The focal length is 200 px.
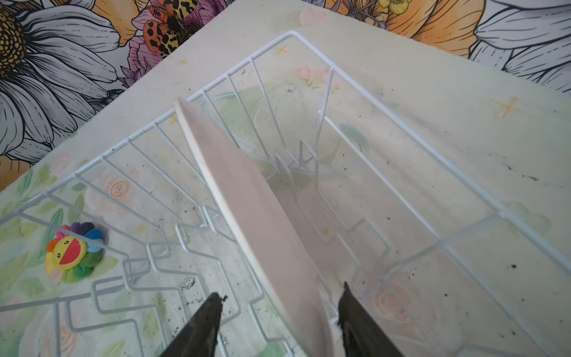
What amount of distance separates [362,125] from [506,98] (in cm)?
17.5

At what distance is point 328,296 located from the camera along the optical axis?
0.200 meters

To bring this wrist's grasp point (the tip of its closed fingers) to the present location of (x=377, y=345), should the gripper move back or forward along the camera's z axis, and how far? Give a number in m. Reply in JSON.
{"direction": "back", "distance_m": 0.032}

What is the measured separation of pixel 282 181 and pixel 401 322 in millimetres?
182

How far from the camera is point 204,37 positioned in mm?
412

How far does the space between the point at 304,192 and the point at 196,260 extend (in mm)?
151

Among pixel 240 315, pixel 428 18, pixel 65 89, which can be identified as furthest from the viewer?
pixel 65 89

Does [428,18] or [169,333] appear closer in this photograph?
[169,333]

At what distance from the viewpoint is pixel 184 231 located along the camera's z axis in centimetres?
25.5

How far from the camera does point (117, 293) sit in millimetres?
242

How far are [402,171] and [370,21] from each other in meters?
0.292

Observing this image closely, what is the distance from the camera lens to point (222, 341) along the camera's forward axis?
0.205 meters

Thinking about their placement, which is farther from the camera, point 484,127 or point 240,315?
point 484,127

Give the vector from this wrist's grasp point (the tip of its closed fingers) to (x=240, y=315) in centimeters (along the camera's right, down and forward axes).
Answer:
(-4.0, 7.4, 11.6)

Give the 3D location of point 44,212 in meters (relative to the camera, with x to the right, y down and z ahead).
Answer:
(-0.366, 0.033, 0.310)

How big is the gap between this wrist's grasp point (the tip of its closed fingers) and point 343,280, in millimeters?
136

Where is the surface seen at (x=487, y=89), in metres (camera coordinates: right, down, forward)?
(0.270, -0.122, 0.260)

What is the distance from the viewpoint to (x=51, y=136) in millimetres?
396

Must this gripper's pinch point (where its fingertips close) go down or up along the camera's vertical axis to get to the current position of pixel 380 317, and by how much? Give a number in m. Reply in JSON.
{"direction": "down", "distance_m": 0.064}

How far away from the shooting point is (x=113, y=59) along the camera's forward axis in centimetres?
40.2

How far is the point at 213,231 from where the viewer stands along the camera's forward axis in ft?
0.814

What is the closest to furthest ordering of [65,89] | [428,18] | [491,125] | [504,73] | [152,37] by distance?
[491,125], [504,73], [428,18], [65,89], [152,37]

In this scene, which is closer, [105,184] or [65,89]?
[105,184]

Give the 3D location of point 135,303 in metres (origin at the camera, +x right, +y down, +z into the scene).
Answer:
(-0.170, 0.125, 0.234)

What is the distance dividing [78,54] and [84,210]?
27.8cm

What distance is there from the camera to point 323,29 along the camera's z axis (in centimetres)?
35.7

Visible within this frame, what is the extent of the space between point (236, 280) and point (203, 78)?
328 mm
